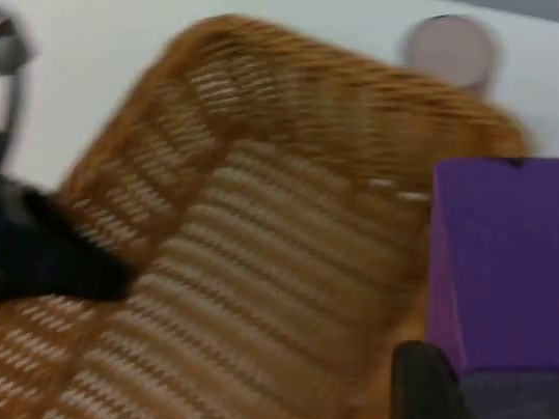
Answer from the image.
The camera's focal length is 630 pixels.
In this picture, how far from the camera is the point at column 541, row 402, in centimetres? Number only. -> 10.6
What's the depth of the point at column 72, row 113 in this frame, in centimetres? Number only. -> 61.1
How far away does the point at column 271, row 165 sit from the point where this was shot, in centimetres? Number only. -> 53.4
